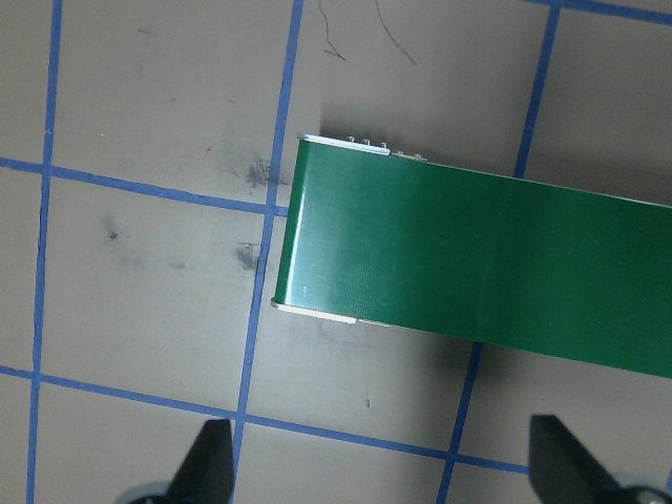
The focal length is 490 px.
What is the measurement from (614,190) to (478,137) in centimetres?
14.5

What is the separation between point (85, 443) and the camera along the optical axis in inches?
22.19

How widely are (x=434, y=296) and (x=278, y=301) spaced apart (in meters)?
0.141

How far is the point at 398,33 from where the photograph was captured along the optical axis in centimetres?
46.6

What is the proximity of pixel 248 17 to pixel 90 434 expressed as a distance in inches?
19.36

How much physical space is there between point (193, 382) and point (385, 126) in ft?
1.138

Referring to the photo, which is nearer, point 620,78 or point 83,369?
point 620,78

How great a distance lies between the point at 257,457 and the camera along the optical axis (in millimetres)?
552

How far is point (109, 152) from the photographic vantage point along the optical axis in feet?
1.651

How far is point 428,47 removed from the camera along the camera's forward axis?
0.466m

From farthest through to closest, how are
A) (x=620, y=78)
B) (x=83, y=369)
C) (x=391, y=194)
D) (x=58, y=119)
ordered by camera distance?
(x=83, y=369)
(x=58, y=119)
(x=620, y=78)
(x=391, y=194)

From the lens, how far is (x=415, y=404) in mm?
529

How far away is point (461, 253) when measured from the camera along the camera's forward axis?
425mm

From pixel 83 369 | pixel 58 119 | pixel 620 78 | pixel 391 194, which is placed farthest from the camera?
pixel 83 369

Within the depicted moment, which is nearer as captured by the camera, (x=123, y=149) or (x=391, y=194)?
(x=391, y=194)

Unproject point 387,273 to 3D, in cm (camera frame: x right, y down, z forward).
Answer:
(4.1, 2.2, 43.2)

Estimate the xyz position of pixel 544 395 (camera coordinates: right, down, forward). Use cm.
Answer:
(21.6, 15.6, 51.7)

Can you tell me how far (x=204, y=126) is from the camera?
492 mm

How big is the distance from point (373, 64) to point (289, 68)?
8.2 cm

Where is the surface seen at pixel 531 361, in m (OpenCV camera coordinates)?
(0.200, 0.119, 0.512)

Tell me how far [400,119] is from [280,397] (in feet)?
1.062

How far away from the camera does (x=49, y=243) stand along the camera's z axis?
524 millimetres

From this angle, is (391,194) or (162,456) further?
(162,456)
